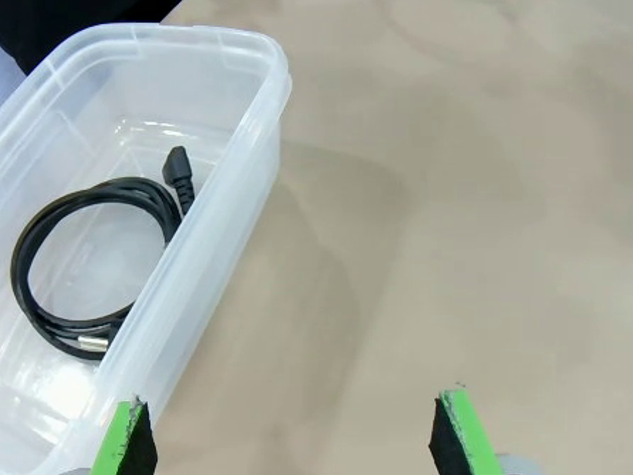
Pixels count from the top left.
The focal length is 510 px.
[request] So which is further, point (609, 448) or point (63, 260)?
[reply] Point (63, 260)
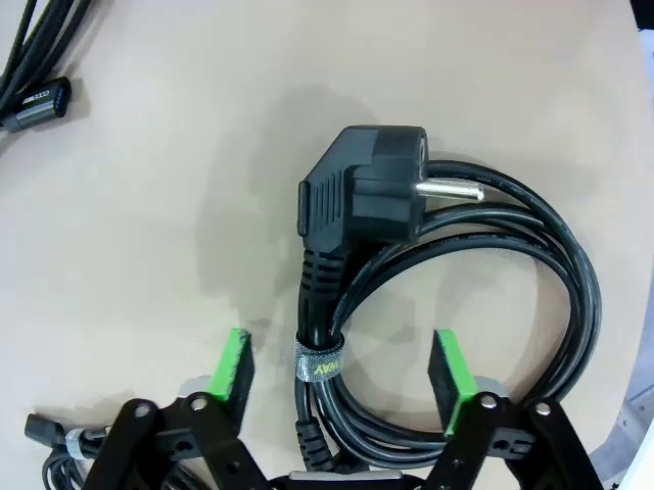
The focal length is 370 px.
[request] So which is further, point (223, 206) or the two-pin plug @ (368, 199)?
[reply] Point (223, 206)
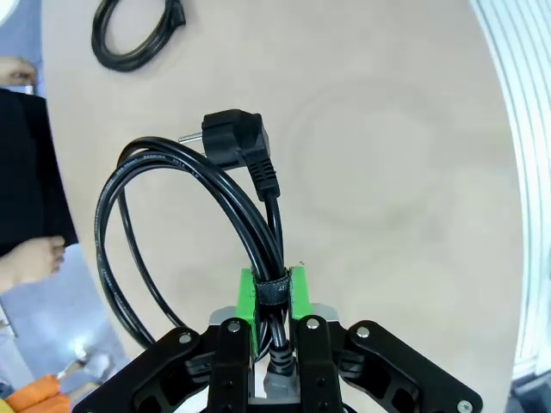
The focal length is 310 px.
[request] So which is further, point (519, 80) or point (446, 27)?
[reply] Point (519, 80)
